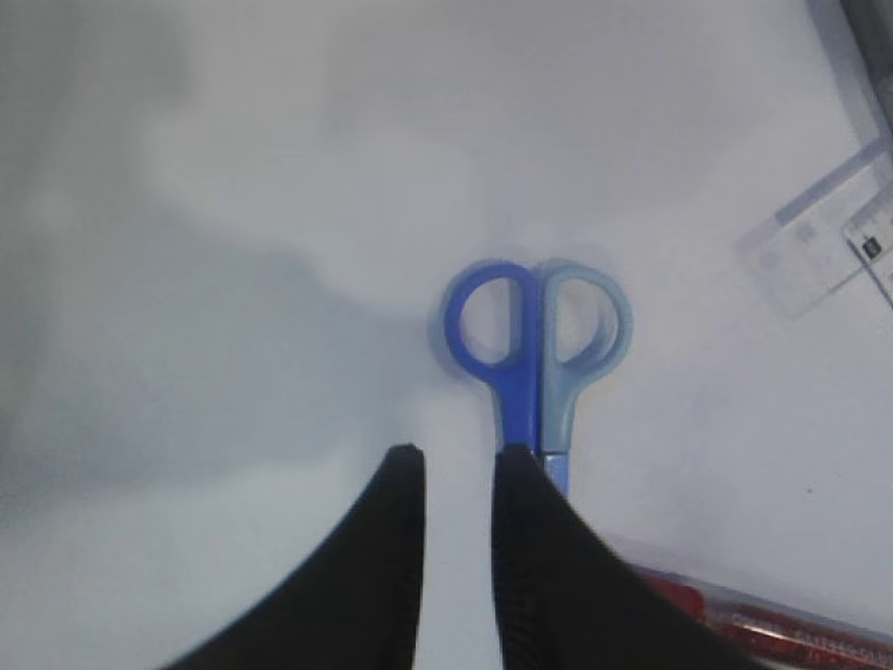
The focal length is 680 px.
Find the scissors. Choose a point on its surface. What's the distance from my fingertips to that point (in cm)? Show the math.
Where the fingertips would meet: pixel (460, 492), depth ≈ 12.0 cm
Scissors: pixel (537, 387), depth ≈ 19.7 cm
Forward = object depth - fingertip depth = 19.7 - 12.0 = 7.7 cm
Right of the fingertips ≈ 2.4 cm
Down from the fingertips ≈ -1.0 cm
Total distance = sqrt(forward^2 + right^2 + down^2) = sqrt(7.7^2 + 2.4^2 + (-1.0)^2) = 8.1 cm
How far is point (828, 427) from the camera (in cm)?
21.2
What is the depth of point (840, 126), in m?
0.208
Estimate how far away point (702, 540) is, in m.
0.210
